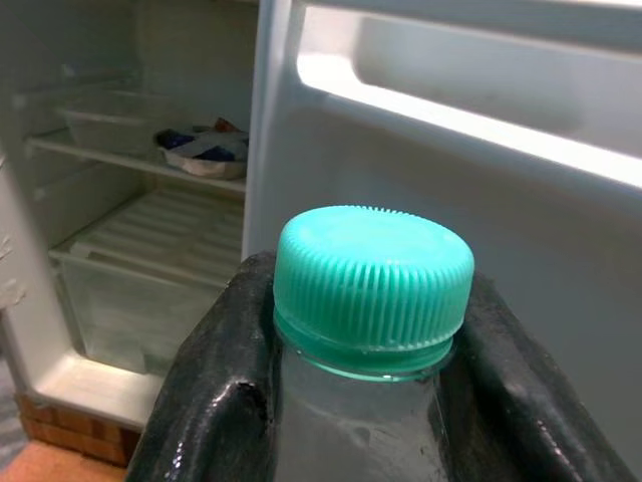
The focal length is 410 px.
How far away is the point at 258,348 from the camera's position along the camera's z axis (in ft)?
0.20

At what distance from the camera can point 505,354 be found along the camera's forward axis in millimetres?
61

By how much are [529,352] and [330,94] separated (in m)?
0.17

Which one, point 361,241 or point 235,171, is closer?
point 361,241

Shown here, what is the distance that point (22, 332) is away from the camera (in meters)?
0.63

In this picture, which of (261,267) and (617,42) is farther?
(617,42)

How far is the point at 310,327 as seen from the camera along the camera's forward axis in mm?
63

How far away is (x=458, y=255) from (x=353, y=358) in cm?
2.4

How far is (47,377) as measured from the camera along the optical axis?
0.69m

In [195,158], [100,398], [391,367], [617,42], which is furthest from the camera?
[100,398]

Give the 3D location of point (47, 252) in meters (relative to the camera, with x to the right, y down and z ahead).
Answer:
(-0.423, 0.023, 0.627)

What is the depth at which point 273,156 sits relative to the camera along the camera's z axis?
0.747ft

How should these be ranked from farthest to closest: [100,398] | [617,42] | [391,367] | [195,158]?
[100,398]
[195,158]
[617,42]
[391,367]

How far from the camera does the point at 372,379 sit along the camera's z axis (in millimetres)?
62

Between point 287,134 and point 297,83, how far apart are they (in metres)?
0.03

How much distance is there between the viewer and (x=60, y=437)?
0.77m

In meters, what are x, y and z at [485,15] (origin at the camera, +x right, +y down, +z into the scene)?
(0.061, -0.081, 0.145)

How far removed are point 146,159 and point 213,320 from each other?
522 millimetres

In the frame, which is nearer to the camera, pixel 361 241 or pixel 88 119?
pixel 361 241

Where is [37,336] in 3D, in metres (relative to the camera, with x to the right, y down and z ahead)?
(-0.457, 0.161, 0.655)

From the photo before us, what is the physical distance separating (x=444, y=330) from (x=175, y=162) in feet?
1.60

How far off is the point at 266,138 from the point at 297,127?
0.02 metres

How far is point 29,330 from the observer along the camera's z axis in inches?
25.06
